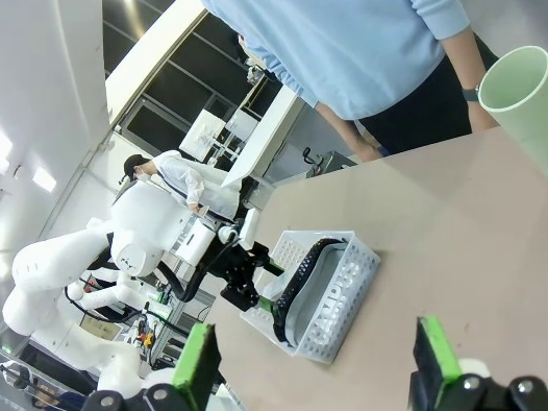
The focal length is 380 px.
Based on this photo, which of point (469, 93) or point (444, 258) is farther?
point (469, 93)

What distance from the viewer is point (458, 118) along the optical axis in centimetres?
69.5

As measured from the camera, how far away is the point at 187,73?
5300mm

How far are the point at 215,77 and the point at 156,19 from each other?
126.3 cm

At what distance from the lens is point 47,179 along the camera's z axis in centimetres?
404.8

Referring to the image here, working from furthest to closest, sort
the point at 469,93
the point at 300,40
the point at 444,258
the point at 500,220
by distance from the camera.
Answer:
the point at 300,40 > the point at 469,93 > the point at 444,258 > the point at 500,220

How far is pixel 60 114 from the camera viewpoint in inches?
135.68

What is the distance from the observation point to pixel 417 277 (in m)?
0.497

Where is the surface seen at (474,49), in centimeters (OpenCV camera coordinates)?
(34.1, -27.1, 54.2)

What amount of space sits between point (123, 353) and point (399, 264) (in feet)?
2.510

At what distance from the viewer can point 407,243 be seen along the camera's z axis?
555 mm

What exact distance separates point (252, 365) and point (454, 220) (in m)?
0.526

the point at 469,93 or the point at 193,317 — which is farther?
the point at 193,317

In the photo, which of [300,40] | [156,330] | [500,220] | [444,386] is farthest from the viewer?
[156,330]

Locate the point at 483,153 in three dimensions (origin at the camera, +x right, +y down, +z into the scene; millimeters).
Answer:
(315, -79, 500)

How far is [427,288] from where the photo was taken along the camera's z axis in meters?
0.467

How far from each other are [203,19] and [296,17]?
5.236m

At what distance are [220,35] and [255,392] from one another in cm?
541.1

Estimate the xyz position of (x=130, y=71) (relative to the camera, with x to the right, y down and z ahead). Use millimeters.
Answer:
(-2107, -1950, 4986)

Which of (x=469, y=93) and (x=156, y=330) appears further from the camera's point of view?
(x=156, y=330)

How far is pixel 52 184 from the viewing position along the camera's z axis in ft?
14.204

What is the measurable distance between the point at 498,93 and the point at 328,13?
1.141 ft

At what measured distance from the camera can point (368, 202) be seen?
72.9cm
